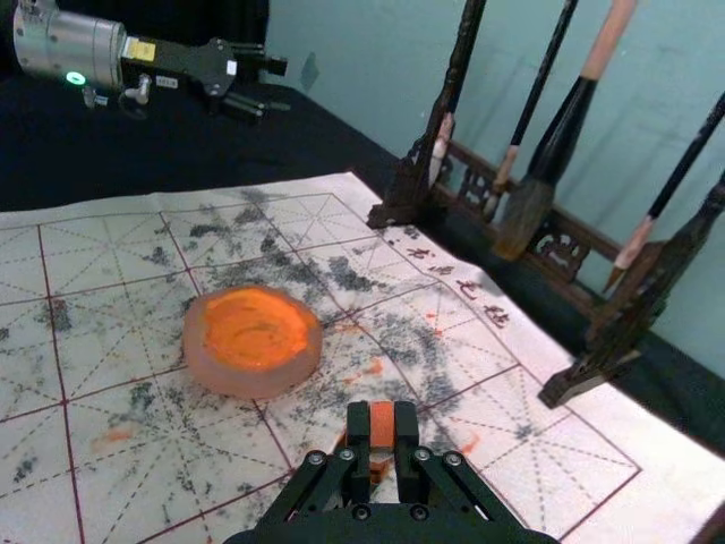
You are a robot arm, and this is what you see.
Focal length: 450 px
Compute the depth of the spot at 593,481 in camera coordinates. I need it in inches. Answer in JSON.
Answer:
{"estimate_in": 10.7}
Compute the depth of the spot at 187,211 in camera coordinates. I need it in inches. Answer in JSON.
Answer:
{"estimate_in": 17.7}
Compute the depth of the spot at 681,221 in camera coordinates. I need it in inches. Answer in JSON.
Answer:
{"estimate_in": 14.9}
Compute the depth of the spot at 493,190 in camera coordinates. I need it in inches. Answer in JSON.
Answer:
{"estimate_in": 15.0}
Compute the depth of the spot at 324,74 in camera coordinates. I need it in inches. Answer in JSON.
Answer:
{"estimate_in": 31.6}
Compute the depth of the spot at 45,354 in camera coordinates. I need it in inches. Answer in JSON.
Answer:
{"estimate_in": 11.0}
How far into the scene is the spot at 419,367, counting from the camera? I need it in inches. Answer in JSON.
Answer:
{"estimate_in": 12.7}
